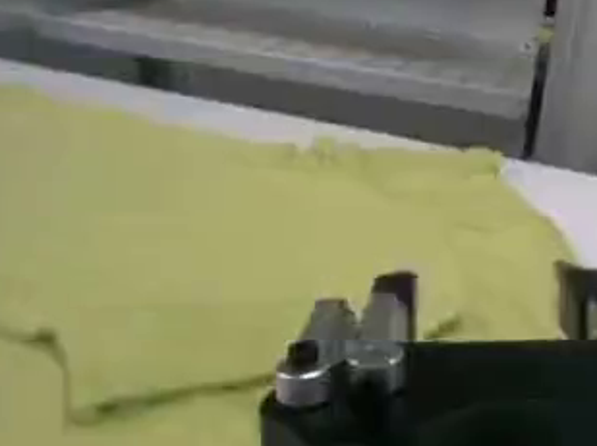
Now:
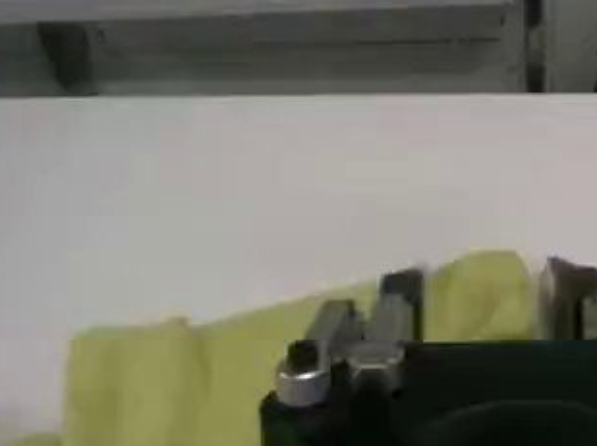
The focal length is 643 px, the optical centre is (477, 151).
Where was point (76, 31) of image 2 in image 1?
[167, 71]
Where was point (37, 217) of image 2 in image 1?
[192, 154]
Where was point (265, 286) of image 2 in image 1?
[324, 207]
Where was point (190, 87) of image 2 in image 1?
hidden
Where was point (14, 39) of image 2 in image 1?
[115, 67]
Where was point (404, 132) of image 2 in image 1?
[418, 159]
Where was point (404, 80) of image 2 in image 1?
hidden
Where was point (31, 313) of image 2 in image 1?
[194, 192]
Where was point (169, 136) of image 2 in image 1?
[271, 132]
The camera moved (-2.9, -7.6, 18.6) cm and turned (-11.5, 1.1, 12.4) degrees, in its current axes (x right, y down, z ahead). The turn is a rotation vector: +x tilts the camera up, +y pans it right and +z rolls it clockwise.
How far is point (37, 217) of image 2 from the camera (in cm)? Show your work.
Same point in image 1: (192, 154)
Lens distortion: small
Without the rotation = (192, 154) rotated by (11.5, -1.1, -12.4) degrees = (168, 88)
Shift in x = 168 - 37 = 131 px
Pixels from centre = 168 - 477 = -309 px
Depth = (focal length * move right - pixels from centre * move ahead) / shift = (643 * (-2.9) - (-309) * 18.6) / 131 = (-1864.7 - (-5747.4)) / 131 = 3882.7 / 131 = 29.6 cm
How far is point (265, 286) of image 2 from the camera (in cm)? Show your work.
Same point in image 1: (324, 207)
Lens distortion: small
Without the rotation = (324, 207) rotated by (11.5, -1.1, -12.4) degrees = (313, 112)
Shift in y = 112 - 286 = -174 px
Pixels from centre = 112 - 151 = -39 px
Depth = (focal length * move down - pixels from centre * move ahead) / shift = (643 * (-7.6) - (-39) * 18.6) / (-174) = (-4886.8 - (-725.4)) / (-174) = -4161.4 / (-174) = 23.9 cm
